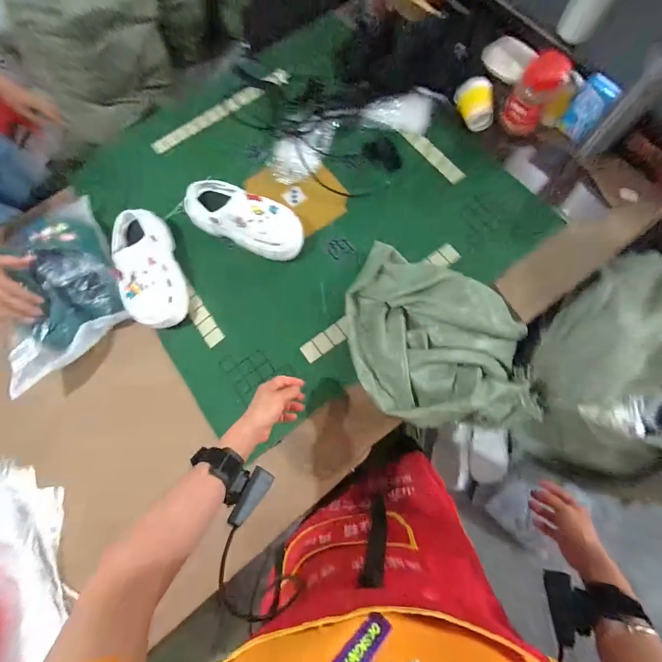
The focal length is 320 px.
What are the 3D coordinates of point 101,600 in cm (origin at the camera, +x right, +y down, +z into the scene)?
(-17.9, 21.1, 25.2)

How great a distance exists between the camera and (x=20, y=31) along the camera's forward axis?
4.479ft

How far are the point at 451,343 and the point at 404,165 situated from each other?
447 millimetres

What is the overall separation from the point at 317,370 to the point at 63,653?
0.469 metres

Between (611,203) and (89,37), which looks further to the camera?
(89,37)

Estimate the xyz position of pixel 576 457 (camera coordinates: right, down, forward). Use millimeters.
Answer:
(730, 377, 960)

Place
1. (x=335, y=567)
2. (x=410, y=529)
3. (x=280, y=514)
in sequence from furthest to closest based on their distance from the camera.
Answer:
(x=280, y=514) > (x=410, y=529) > (x=335, y=567)

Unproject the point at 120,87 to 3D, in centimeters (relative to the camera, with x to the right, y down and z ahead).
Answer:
(-96.1, -111.0, 147.1)

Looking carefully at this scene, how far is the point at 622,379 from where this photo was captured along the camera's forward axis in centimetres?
80.4

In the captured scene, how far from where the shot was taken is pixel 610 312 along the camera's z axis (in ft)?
2.594

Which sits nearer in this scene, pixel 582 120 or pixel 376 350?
pixel 376 350

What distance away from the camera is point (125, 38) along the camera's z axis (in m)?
1.417

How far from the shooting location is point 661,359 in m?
0.856

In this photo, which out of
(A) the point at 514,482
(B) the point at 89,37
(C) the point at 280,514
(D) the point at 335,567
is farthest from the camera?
(B) the point at 89,37

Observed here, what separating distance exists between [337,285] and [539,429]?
86.0cm

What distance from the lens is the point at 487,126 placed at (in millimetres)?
774

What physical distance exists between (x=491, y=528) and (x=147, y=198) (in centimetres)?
155.5

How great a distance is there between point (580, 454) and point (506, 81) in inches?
39.42

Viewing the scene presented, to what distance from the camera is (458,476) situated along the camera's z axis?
118.2 centimetres

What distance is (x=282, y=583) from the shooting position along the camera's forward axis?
18.05 inches

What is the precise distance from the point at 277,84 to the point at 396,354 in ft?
2.509

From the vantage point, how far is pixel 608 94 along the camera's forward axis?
69.4cm

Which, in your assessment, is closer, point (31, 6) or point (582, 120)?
point (582, 120)
